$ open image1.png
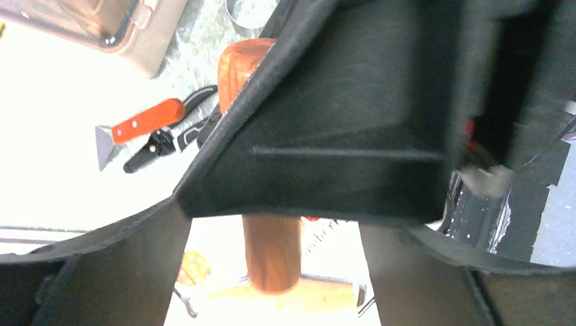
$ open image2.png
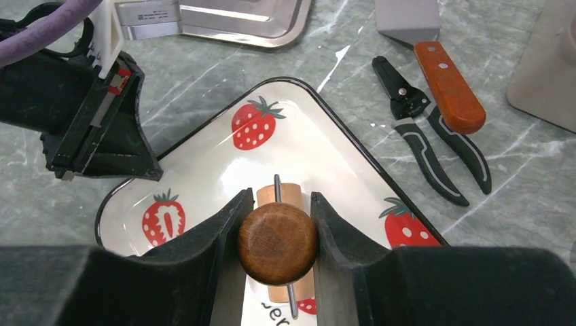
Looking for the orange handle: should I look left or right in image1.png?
left
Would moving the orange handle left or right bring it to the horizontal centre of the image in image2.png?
left
